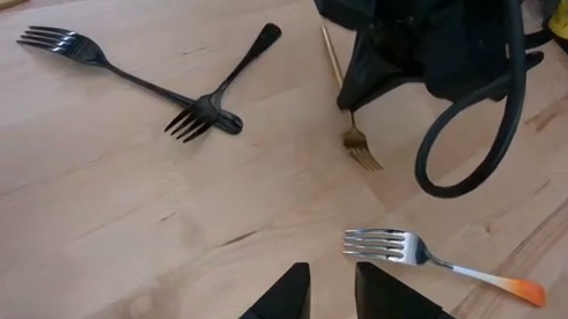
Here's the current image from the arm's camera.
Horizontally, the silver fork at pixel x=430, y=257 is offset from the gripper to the right.
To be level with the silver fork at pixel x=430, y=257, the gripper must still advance 0.171 m.
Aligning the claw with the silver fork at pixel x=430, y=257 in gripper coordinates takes 0.097 m right and 0.080 m down.
